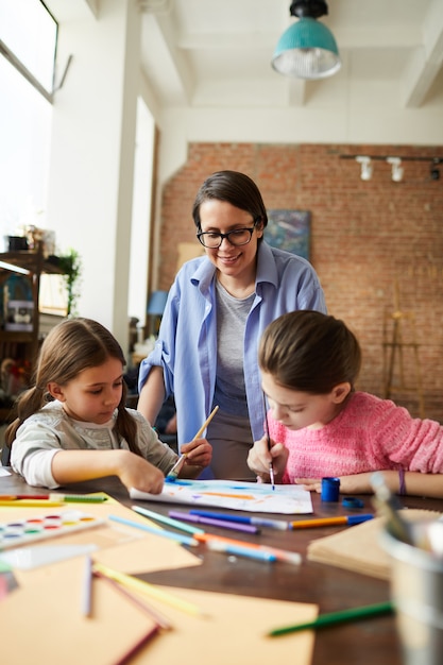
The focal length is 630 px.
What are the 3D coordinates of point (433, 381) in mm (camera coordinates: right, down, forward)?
(2467, 574, 7367)

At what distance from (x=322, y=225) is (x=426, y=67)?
6.61 ft

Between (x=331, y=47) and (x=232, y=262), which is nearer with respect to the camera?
(x=232, y=262)

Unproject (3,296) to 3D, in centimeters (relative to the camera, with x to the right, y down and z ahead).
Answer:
(-137, -22, 400)

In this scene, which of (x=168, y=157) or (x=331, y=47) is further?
(x=168, y=157)

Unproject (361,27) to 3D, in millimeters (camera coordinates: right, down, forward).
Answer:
(1331, -2899, 6023)

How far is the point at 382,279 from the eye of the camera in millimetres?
7422

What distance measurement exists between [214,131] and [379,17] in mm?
2374

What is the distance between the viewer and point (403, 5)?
5672 millimetres

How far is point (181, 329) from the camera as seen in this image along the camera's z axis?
2051mm

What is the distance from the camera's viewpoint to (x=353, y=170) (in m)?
7.49

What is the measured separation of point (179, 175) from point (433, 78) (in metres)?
3.02

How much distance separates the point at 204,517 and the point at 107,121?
410 cm

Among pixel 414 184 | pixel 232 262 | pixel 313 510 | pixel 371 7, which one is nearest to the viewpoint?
pixel 313 510

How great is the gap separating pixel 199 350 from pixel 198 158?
19.8 feet

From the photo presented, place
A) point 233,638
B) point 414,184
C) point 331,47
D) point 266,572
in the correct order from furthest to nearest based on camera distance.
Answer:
1. point 414,184
2. point 331,47
3. point 266,572
4. point 233,638

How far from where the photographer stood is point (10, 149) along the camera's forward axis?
4.32 m

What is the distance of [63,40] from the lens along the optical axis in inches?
184

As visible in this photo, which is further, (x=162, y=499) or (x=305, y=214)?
(x=305, y=214)

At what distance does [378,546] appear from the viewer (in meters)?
0.81

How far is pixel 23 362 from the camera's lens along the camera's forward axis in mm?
4043

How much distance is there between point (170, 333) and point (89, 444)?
69 cm

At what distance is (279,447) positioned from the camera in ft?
4.56
